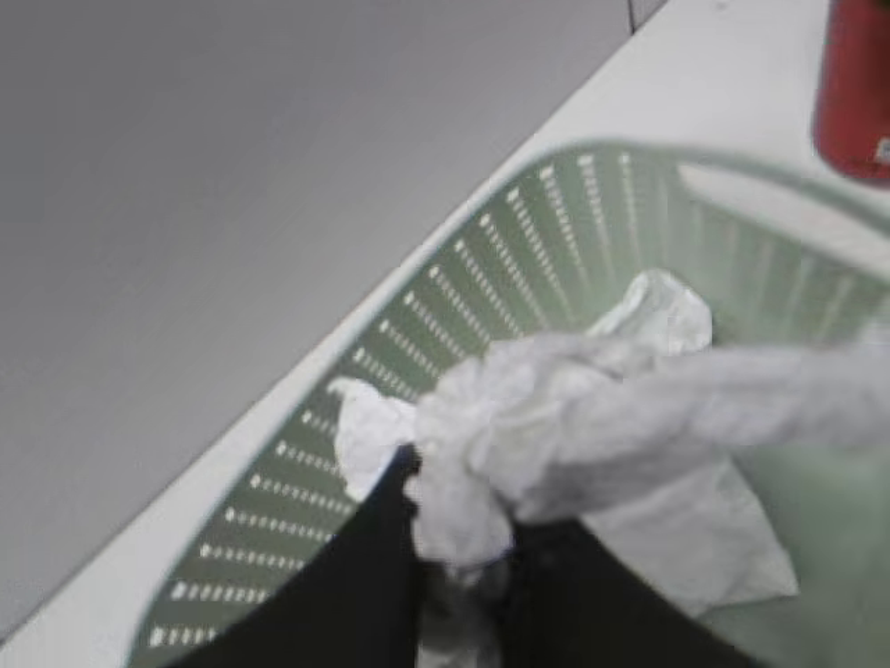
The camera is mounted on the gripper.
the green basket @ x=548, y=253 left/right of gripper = right
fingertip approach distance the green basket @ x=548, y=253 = 4.9 inches
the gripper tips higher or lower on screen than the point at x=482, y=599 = higher
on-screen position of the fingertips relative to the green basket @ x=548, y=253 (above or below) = below
